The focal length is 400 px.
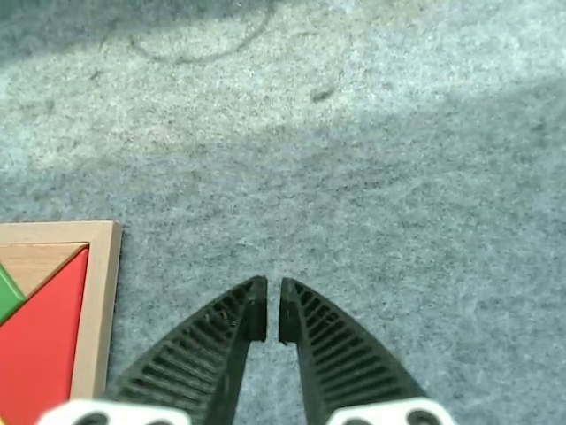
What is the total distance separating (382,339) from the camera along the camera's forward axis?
0.537ft

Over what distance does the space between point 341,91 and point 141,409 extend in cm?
16.3

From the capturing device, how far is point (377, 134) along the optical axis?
188mm

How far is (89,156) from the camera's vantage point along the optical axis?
197mm

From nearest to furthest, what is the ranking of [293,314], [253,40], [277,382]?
[293,314], [277,382], [253,40]

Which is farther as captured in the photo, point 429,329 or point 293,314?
point 429,329

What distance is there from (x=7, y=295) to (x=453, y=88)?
0.726 ft

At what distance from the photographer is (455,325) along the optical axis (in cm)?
16.3

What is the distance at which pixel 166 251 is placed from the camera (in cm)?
18.1

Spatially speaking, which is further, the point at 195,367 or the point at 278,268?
the point at 278,268

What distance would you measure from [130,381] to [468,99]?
0.18 meters

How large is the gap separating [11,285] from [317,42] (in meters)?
0.18

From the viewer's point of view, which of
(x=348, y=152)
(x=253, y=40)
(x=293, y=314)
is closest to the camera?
(x=293, y=314)

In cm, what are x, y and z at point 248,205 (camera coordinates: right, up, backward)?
(-2.0, 0.3, -18.3)

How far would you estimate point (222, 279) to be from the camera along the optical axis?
6.89 inches

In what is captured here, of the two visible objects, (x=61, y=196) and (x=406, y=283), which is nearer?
(x=406, y=283)

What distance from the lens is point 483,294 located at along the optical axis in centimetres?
16.5

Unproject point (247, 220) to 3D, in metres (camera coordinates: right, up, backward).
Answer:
(-0.021, -0.004, -0.182)

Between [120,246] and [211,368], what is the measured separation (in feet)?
0.38

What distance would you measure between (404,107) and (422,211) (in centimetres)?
5.1

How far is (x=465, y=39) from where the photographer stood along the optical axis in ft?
0.65

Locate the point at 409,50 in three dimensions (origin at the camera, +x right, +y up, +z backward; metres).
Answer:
(0.058, 0.080, -0.199)

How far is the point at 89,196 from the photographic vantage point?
0.19 meters
